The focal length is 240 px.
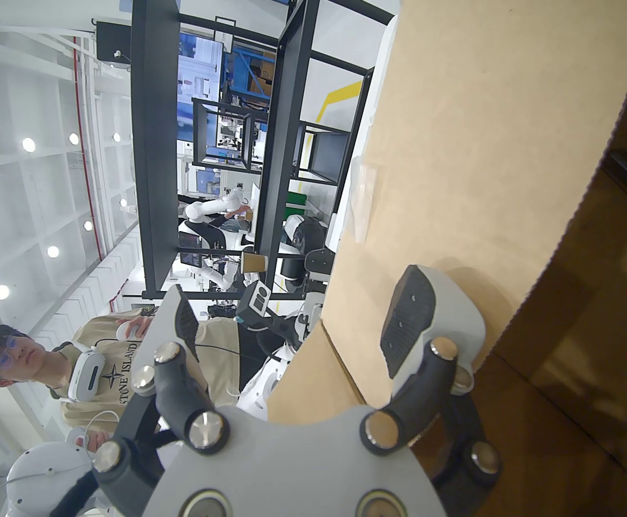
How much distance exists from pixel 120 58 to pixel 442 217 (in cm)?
400.2

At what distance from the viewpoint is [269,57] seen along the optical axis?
101.68 inches

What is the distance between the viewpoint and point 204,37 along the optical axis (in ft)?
7.866

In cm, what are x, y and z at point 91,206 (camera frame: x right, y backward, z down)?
(-376.5, -386.8, -92.8)

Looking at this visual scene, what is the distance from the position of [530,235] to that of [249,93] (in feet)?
10.907

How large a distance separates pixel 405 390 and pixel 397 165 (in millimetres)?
103

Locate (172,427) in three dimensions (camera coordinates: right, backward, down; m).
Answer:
(-0.037, -0.062, 0.045)

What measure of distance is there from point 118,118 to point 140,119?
508.5 centimetres

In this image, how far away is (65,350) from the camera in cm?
75.5

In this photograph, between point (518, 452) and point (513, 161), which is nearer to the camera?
point (513, 161)

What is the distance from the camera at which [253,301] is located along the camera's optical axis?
0.350 meters

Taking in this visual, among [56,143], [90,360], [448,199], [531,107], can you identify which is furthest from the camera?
[56,143]

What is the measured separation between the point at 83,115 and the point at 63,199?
4.361ft

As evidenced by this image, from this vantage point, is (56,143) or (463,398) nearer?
(463,398)

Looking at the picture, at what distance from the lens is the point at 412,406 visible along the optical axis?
0.062 meters

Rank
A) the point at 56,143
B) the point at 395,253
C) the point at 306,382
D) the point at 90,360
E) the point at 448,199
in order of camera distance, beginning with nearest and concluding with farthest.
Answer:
the point at 448,199 < the point at 395,253 < the point at 306,382 < the point at 90,360 < the point at 56,143

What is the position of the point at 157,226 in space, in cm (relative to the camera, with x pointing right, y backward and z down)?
(-41.8, -63.6, -9.0)

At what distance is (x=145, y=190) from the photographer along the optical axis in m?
0.543

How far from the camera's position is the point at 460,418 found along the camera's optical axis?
0.070 metres

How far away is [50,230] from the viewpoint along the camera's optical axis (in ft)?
10.199

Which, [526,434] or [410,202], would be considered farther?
[526,434]

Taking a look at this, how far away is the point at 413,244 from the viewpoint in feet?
0.366
